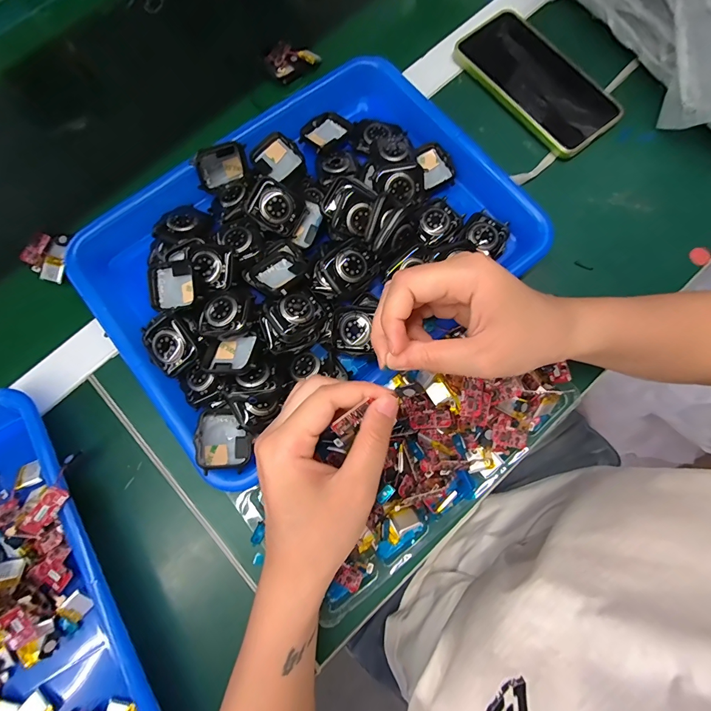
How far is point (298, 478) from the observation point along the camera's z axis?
187 millimetres

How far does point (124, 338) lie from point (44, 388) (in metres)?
0.088

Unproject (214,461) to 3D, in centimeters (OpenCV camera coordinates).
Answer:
(-9.9, 7.4, 25.9)

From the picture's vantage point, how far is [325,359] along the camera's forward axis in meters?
0.274

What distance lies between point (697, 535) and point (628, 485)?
7.4cm

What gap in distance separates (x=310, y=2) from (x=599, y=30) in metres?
1.546

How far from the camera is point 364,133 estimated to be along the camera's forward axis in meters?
0.329

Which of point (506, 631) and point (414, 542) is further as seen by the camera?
point (414, 542)

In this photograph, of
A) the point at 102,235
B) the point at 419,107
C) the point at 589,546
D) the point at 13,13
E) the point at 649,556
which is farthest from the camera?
the point at 13,13

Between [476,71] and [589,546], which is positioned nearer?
[589,546]

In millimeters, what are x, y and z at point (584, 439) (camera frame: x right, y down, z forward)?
(300, 110, 486)

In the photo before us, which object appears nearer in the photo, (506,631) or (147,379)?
(506,631)

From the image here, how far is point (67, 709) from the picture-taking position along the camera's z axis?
0.874ft

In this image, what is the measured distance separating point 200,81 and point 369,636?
157.4cm

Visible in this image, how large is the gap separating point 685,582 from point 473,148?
0.319m

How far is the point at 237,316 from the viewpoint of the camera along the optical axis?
266mm

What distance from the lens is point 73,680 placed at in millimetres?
270

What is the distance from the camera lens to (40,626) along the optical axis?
25.9cm

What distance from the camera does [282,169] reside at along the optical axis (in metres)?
0.321

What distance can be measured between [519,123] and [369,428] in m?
0.337

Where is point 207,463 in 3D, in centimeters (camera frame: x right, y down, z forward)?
(-10.2, 7.4, 25.6)

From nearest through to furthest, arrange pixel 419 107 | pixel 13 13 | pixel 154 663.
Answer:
1. pixel 154 663
2. pixel 419 107
3. pixel 13 13

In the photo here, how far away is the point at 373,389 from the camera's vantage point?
0.688 ft
